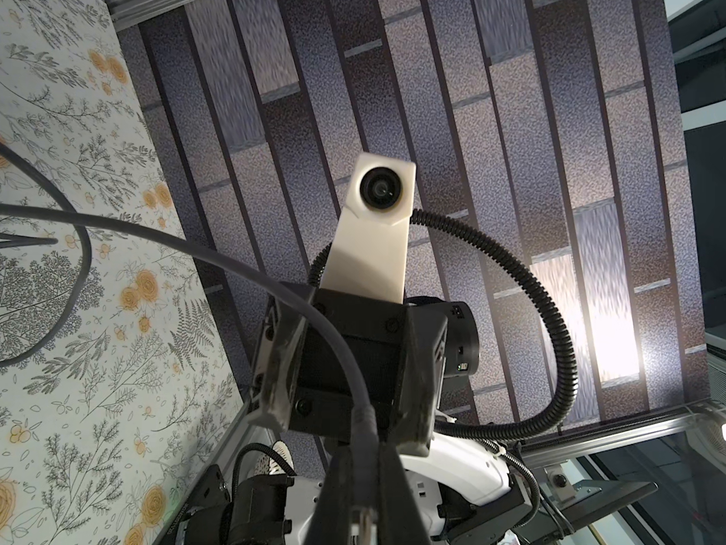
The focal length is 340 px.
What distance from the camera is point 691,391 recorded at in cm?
72.7

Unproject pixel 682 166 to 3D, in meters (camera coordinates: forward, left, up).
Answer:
(0.637, -0.591, 0.185)

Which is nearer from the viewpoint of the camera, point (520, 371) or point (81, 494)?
point (81, 494)

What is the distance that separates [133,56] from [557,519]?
3.495 feet

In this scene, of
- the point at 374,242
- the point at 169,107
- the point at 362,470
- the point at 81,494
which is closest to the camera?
the point at 362,470

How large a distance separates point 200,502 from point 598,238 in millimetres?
779

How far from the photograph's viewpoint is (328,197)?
0.675 metres

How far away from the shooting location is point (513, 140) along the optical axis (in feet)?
2.112

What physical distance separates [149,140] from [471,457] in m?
0.660

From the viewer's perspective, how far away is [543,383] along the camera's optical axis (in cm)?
73.0

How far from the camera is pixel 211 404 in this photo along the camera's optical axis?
581mm

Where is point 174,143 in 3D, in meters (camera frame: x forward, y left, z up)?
(0.670, 0.373, 0.238)

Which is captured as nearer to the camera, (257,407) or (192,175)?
(257,407)

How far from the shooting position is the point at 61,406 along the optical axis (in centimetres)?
34.1

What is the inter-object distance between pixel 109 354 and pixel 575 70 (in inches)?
33.11

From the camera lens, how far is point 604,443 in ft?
2.394

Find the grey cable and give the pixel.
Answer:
(202,253)

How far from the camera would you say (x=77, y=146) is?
43.4cm
